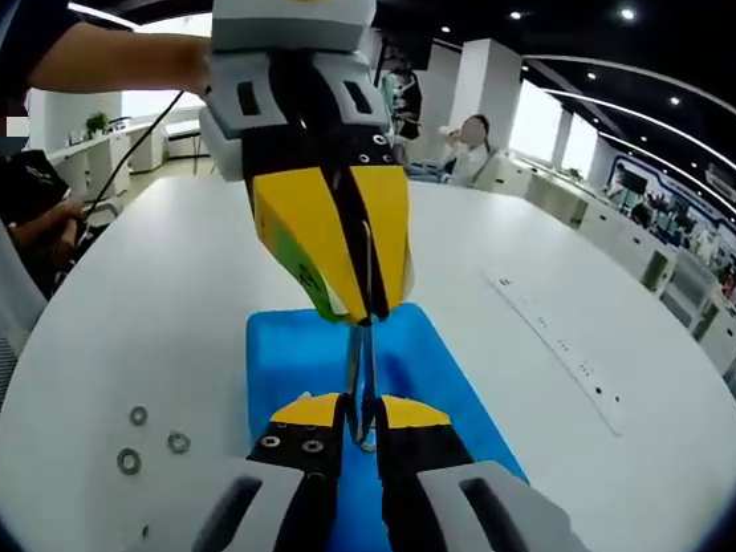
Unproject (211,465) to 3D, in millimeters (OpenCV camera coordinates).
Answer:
(-93, 115, 120)

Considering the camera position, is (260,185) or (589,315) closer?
(260,185)

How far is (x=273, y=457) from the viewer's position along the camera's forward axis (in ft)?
0.20

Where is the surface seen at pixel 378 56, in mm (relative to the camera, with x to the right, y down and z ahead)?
(75, -1401, 1387)

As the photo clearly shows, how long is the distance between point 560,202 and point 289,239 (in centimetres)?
315.3

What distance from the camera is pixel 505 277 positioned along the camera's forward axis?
37.1cm

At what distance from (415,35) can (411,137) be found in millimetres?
1088

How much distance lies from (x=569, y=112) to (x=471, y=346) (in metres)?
6.24

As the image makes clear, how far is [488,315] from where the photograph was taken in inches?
11.54

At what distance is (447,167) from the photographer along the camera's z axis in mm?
1964

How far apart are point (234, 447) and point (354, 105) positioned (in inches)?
7.74

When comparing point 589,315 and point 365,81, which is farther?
point 589,315

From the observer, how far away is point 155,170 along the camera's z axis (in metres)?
2.82

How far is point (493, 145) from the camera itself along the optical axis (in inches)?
72.37

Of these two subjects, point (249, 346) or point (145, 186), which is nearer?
point (249, 346)

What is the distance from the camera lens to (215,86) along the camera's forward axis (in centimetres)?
8.0

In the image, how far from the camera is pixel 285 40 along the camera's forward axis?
0.09 m

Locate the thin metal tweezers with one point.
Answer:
[361,368]
